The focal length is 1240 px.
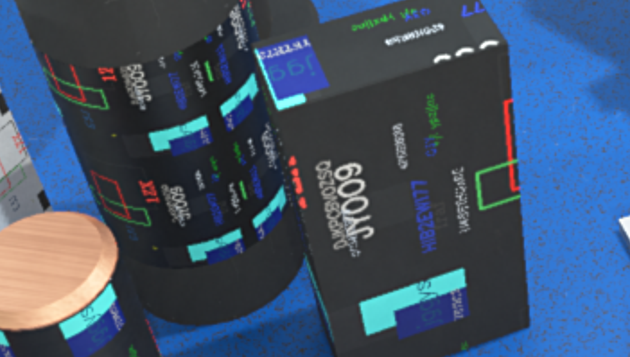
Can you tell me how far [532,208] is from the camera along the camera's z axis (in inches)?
23.67

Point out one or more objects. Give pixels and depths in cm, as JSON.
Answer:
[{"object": "box", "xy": [402, 178], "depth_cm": 46.9}]

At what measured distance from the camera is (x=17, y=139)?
51.1cm

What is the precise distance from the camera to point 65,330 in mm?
431

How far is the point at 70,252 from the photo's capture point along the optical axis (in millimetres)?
442

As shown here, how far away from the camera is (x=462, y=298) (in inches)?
20.66

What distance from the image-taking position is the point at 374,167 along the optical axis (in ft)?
1.51

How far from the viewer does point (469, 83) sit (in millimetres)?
447

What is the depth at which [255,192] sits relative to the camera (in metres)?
0.55
